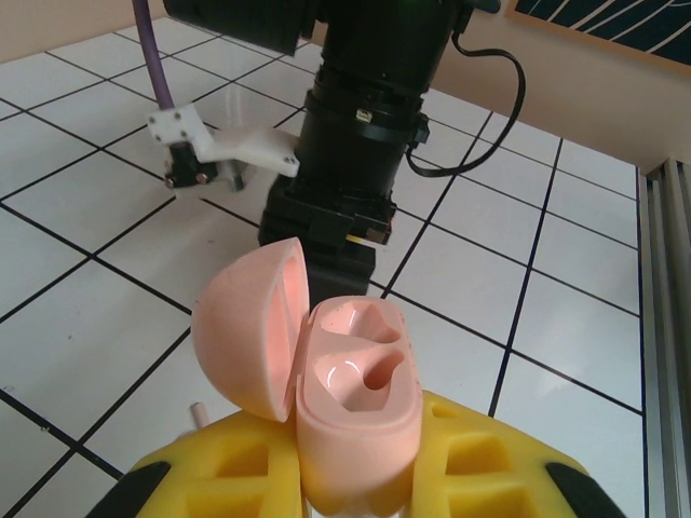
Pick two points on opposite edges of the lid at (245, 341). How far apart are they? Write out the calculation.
True size ~ 2.8 cm
Edge pixels: (234, 403), (262, 248)
Size in pixels = sqrt((262 - 234)**2 + (403 - 248)**2) = 158 px
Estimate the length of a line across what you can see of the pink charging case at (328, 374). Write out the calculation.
True size ~ 4.4 cm
Edge pixels: (236, 262), (411, 474)
Size in pixels = sqrt((411 - 236)**2 + (474 - 262)**2) = 275 px
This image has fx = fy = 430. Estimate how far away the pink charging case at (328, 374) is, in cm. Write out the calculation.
Depth = focal length * true size / size in pixels = 430 * 4.4 / 275 = 6.9 cm
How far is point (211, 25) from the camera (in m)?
0.18
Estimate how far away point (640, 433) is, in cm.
28.6
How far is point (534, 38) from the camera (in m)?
0.58
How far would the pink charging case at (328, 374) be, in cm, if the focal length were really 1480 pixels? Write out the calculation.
Depth = focal length * true size / size in pixels = 1480 * 4.4 / 275 = 23.7 cm
